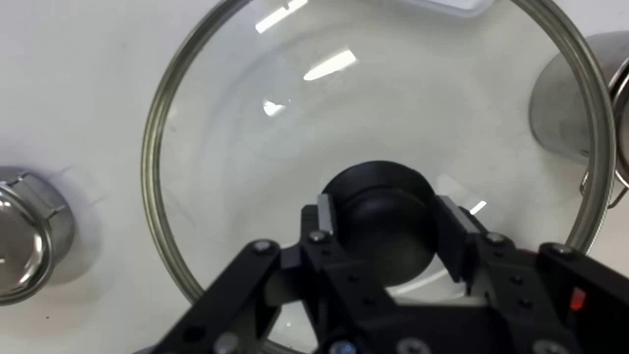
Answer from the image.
[request] Looking at this photo, what's the depth of the spot at pixel (x=312, y=122)?
[reply] 27.3 centimetres
[request] The spot at pixel (x=580, y=49) nearer to the lens than the spot at pixel (x=274, y=246)? Yes or no?
[reply] no
[request] quick check: the spot at pixel (x=386, y=43) or the spot at pixel (x=614, y=260) closer to cam?
[reply] the spot at pixel (x=386, y=43)
[request] Which one is deeper in the image, the spot at pixel (x=197, y=312) or the spot at pixel (x=526, y=246)?
[reply] the spot at pixel (x=526, y=246)
[request] How far is the spot at pixel (x=312, y=122) located from the spot at pixel (x=580, y=49)?
[reply] 16.6 centimetres
[request] In the actual world, the spot at pixel (x=197, y=312) is how far from the spot at pixel (x=386, y=43)?
[reply] 22.9 centimetres
